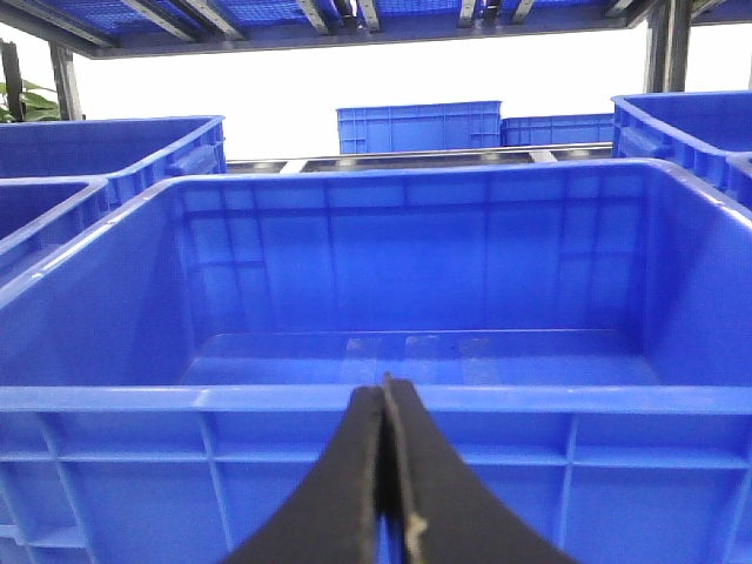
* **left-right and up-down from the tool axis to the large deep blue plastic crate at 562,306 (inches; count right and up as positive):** (7, -6)
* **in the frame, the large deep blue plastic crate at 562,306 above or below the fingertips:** above
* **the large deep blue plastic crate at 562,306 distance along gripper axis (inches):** 15
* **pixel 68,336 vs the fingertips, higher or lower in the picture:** higher
